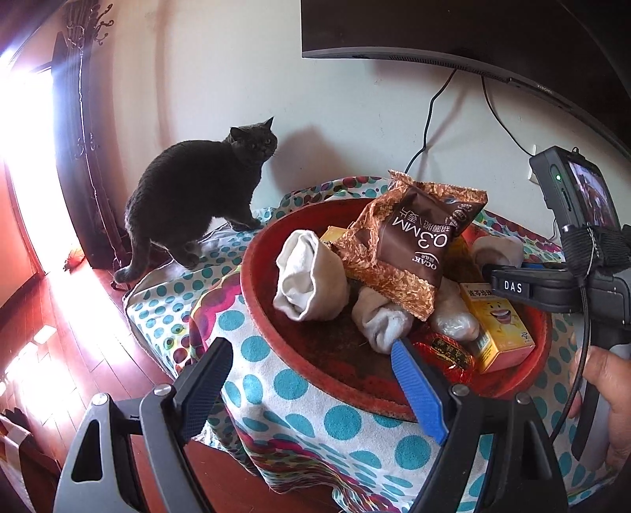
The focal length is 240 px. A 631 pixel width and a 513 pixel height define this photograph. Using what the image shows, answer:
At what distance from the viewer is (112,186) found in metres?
1.354

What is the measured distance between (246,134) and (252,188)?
0.145m

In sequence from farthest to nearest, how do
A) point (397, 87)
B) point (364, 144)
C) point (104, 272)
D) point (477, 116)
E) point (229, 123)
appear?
point (104, 272) → point (229, 123) → point (364, 144) → point (397, 87) → point (477, 116)

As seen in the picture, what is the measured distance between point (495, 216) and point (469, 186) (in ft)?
0.305

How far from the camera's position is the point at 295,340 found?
19.1 cm

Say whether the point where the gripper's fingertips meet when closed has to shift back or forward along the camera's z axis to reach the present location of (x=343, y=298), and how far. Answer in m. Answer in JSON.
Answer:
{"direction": "forward", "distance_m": 0.054}

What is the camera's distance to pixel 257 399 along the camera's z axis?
15.8 centimetres

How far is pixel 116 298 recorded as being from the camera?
1.073 metres

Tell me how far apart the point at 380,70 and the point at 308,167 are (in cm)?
31.8

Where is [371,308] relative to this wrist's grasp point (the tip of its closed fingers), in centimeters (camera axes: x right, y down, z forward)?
(4.5, -0.8, 4.6)

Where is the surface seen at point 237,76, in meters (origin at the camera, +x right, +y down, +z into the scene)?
(-0.223, -0.587, 0.525)

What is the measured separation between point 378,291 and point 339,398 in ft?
0.310

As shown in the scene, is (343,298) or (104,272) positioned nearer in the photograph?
(343,298)

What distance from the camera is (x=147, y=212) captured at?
0.407 meters

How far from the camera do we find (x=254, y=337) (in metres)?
0.191

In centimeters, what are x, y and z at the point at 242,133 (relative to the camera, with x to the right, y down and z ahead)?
(-15.8, -31.8, 47.2)

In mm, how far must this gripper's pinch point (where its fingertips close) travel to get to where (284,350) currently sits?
21

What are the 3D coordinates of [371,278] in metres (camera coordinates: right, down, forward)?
(0.048, 0.004, 0.189)

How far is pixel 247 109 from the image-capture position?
57.9cm

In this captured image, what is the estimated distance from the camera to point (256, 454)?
0.216 m

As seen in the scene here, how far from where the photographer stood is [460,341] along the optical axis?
157 mm

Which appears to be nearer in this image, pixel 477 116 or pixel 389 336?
pixel 389 336

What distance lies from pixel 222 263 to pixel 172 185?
0.675 ft

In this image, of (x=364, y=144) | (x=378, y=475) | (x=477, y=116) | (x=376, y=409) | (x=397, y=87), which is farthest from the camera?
(x=364, y=144)

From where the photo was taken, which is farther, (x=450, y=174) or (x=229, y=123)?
(x=229, y=123)

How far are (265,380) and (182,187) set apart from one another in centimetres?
44.3

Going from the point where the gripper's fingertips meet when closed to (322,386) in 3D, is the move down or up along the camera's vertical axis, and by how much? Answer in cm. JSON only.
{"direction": "down", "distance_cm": 2.6}
